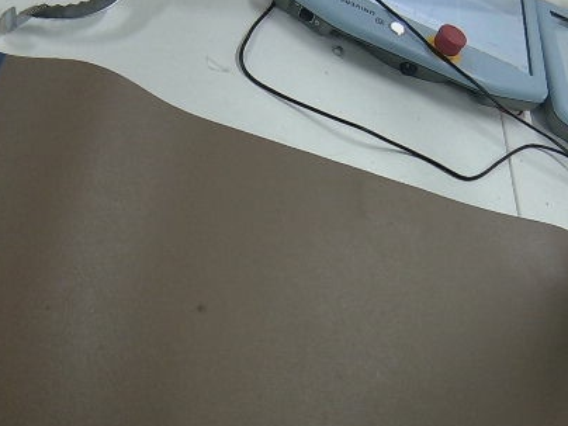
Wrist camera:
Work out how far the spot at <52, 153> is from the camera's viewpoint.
311 millimeters
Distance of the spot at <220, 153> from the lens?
349 millimeters
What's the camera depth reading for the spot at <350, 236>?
347 millimeters
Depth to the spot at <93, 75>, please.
347 millimeters
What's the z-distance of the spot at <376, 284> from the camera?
333 millimeters
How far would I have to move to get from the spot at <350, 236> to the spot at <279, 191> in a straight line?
45 millimeters
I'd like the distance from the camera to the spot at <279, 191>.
348 millimeters
